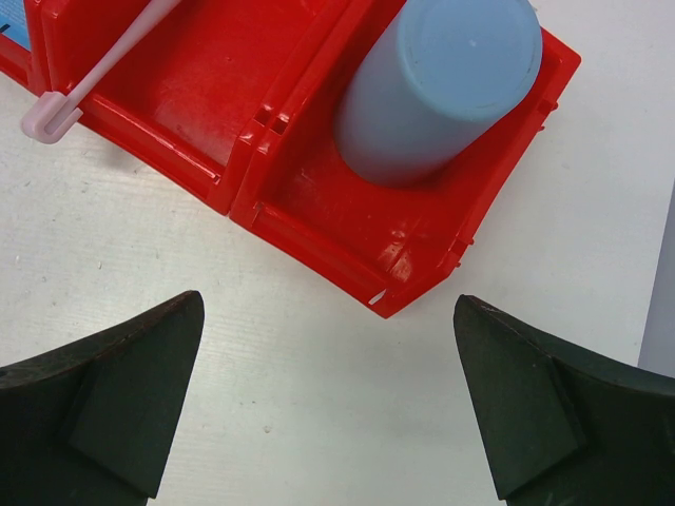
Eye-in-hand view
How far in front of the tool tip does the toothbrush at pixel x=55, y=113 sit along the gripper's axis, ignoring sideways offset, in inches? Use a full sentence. Only counting the approach direction, the toothbrush at pixel x=55, y=113 is forward of the fingertip plane by 4.6 inches.
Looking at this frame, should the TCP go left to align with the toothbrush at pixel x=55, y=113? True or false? True
